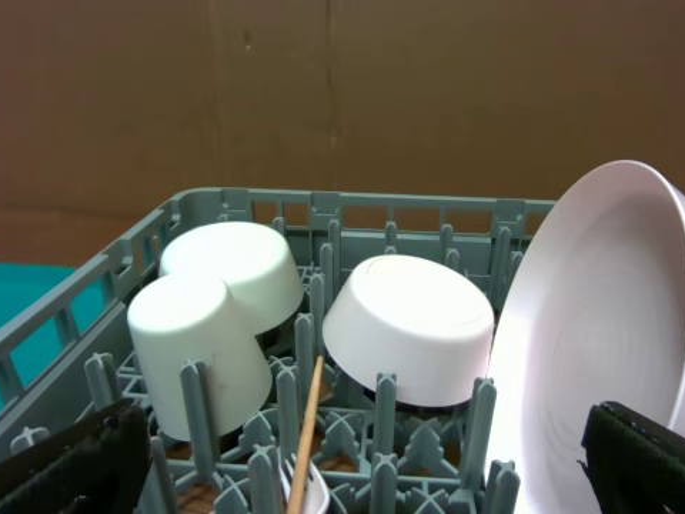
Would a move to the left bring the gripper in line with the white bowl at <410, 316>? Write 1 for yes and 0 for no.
0
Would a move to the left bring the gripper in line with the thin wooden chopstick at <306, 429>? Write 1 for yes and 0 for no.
1
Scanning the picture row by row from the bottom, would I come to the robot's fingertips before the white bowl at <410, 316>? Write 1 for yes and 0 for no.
1
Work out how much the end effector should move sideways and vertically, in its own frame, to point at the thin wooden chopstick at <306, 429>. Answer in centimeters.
left by 3.5, down by 12.4
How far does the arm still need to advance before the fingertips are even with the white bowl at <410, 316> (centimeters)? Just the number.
16.5
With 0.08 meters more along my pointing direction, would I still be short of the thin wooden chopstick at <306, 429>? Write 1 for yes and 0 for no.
1
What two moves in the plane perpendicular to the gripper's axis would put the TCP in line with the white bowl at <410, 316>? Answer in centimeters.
right by 2.5, down by 7.7
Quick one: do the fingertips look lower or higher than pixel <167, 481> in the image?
higher
